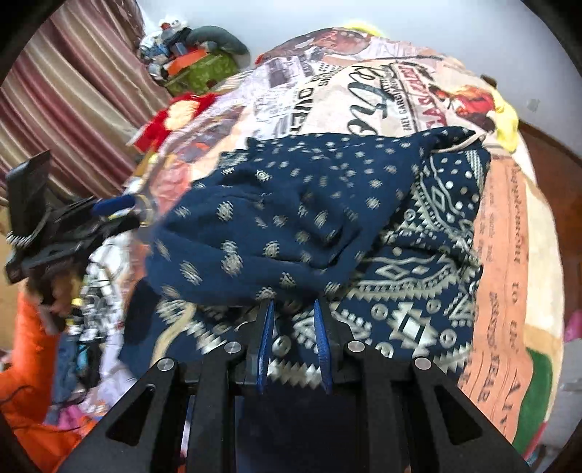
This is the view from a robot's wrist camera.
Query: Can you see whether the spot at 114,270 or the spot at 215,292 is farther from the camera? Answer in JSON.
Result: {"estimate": "spot at 114,270"}
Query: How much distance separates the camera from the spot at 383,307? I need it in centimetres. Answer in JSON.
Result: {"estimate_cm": 14.2}
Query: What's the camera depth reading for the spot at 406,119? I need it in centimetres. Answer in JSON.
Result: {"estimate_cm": 29.0}
